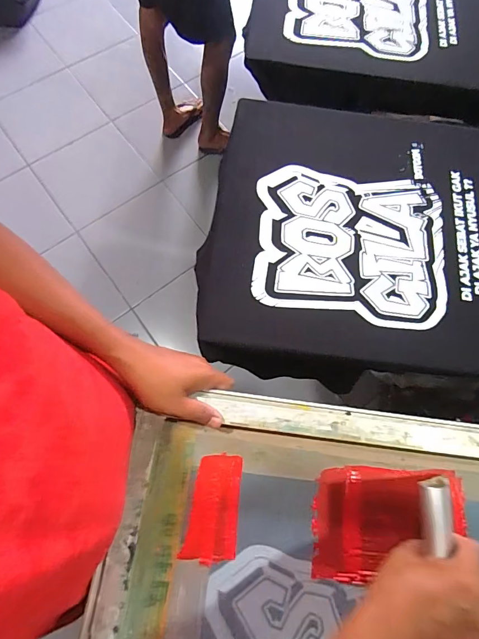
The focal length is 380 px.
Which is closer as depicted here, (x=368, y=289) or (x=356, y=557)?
(x=356, y=557)

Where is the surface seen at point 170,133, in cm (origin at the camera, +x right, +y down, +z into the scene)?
(-30.7, -84.2, 160.2)

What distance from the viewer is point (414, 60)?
0.587 meters

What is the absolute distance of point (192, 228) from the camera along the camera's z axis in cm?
153.2

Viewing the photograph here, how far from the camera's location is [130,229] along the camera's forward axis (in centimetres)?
154.3

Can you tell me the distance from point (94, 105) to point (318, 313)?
1.673 meters

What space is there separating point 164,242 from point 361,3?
1084mm

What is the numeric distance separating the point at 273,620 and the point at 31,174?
168.8 cm

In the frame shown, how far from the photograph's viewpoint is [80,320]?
397 millimetres

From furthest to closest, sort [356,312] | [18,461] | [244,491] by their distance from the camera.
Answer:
[356,312] → [244,491] → [18,461]

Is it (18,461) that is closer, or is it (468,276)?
(18,461)

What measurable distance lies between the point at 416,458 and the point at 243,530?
0.688 feet

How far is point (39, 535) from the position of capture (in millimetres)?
280

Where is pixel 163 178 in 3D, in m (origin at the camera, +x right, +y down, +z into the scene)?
(-0.330, -0.628, 1.590)

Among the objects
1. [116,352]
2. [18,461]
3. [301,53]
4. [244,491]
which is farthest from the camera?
[301,53]

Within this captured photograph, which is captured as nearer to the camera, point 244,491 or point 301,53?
point 244,491

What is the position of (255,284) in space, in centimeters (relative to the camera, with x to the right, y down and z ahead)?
(2.3, -5.1, 50.0)

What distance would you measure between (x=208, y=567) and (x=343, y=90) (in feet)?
2.409

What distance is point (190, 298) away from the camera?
143.3 cm

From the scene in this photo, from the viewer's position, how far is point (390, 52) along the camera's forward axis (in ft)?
1.942

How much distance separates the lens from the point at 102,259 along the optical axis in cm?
147.9

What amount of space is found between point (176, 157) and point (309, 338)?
137.7cm

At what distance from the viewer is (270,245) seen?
51.3 cm
